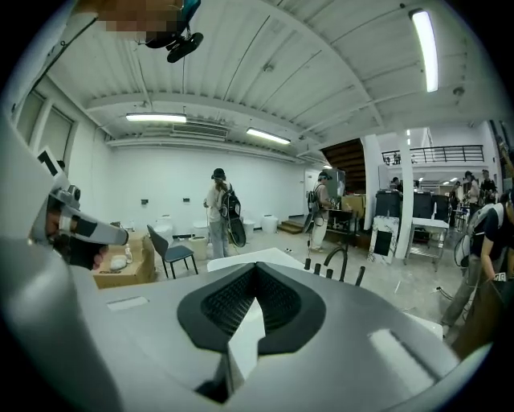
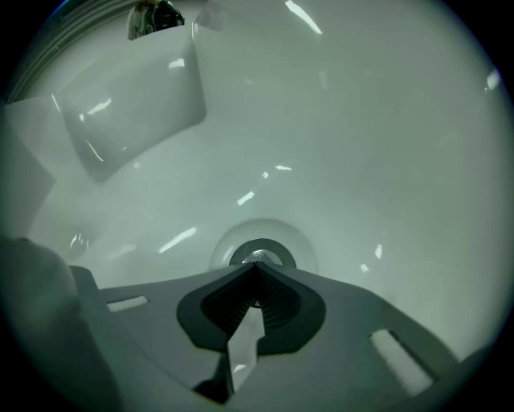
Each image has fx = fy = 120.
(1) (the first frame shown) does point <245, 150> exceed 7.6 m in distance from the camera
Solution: no
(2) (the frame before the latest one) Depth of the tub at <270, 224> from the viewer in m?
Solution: About 3.72 m from the camera.
